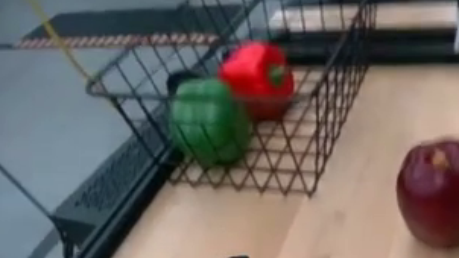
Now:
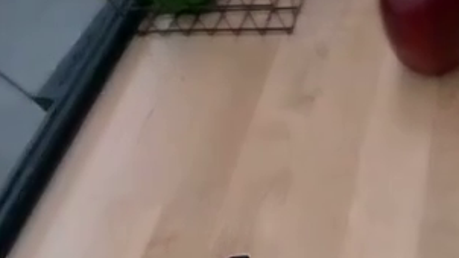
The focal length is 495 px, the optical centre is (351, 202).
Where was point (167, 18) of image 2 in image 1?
[198, 171]
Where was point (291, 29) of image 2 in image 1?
[312, 192]
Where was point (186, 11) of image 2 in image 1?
[216, 165]
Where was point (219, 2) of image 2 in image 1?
[248, 160]
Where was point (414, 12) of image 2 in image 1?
[427, 195]
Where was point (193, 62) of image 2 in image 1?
[219, 214]
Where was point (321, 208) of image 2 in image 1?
out of view
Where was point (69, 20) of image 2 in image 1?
[91, 138]
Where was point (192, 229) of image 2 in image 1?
out of view
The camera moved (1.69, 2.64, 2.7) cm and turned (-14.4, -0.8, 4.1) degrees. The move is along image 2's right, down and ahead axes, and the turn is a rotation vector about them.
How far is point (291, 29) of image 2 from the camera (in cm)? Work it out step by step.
Same point in image 1: (312, 192)
Lens distortion: small
Without the rotation = (312, 192) rotated by (14.4, 0.8, -4.1) degrees = (312, 67)
Parallax in y = 67 − 29 = 38 px
Pixels from centre = 67 − 202 = -135 px
Depth = (focal length × move down − pixels from centre × move ahead) ÷ parallax = (495 × 2.64 − (-135) × 2.7) ÷ 38 = (1306.8 − (-364.5)) ÷ 38 = 1671.3 ÷ 38 = 44.0 cm
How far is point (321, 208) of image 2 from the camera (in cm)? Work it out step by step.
Same point in image 1: out of view, so can't triangulate
Depth ≈ 33.0 cm
